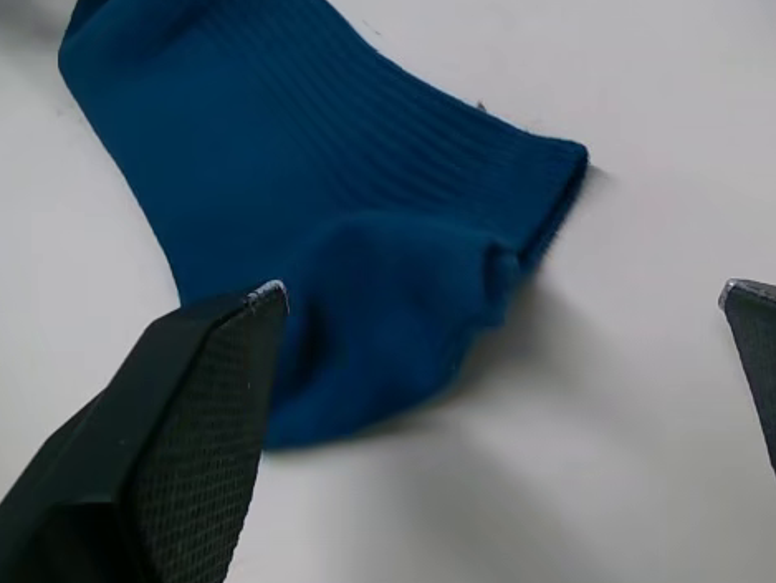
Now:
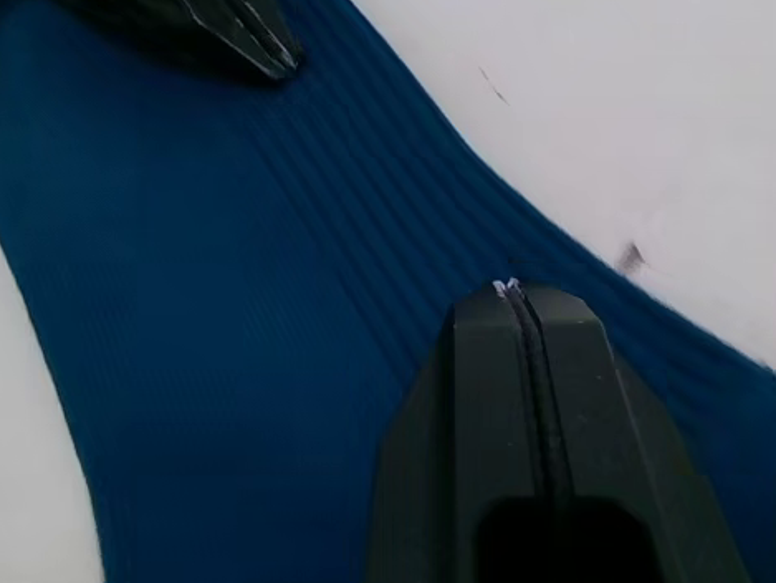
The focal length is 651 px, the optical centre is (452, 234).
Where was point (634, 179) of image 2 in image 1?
[476, 60]
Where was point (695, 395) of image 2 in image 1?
[510, 170]
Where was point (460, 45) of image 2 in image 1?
[352, 12]
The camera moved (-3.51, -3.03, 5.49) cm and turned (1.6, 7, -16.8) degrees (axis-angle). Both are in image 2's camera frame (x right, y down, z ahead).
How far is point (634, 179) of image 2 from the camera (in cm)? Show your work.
In image 1: (476, 60)
Lens distortion: small
Corrected for the turn = (476, 60) rotated by (-1.6, -7, 16.8) degrees = (444, 82)
Parallax in x = 444 − 634 = -190 px
Pixels from centre = 444 − 452 = -8 px
Depth = (focal length × move right − pixels from centre × move ahead) / parallax = (651 × (-3.51) − (-8) × 5.49) / (-190) = (-2285.01 − (-43.92)) / (-190) = -2241.09 / (-190) = 11.8 cm
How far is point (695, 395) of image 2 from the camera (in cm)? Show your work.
In image 1: (510, 170)
Lens distortion: small
Corrected for the turn = (510, 170) rotated by (-1.6, -7, 16.8) degrees = (445, 196)
Parallax in x = 445 − 695 = -250 px
Pixels from centre = 445 − 452 = -7 px
Depth = (focal length × move right − pixels from centre × move ahead) / parallax = (651 × (-3.51) − (-7) × 5.49) / (-250) = (-2285.01 − (-38.43)) / (-250) = -2246.58 / (-250) = 9.0 cm
